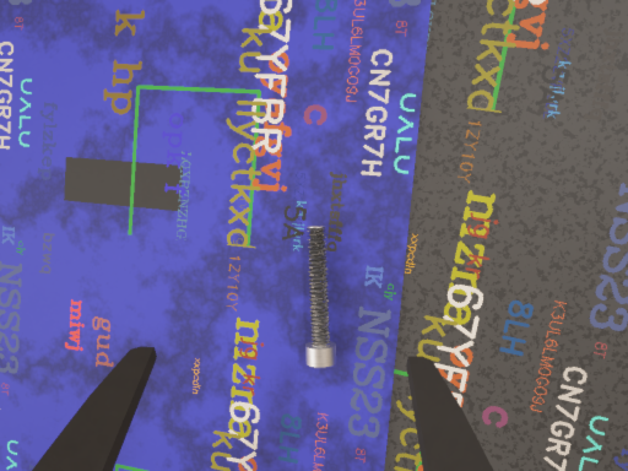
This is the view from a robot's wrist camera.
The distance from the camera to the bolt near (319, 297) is 227 millimetres.
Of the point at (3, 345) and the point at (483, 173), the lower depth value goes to the point at (483, 173).
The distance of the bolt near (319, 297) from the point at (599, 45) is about 172 millimetres.
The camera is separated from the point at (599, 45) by 208 millimetres.
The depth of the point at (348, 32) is 228 millimetres.
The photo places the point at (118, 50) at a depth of 252 millimetres.
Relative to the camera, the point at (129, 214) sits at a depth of 256 millimetres.
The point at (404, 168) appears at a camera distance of 226 millimetres.
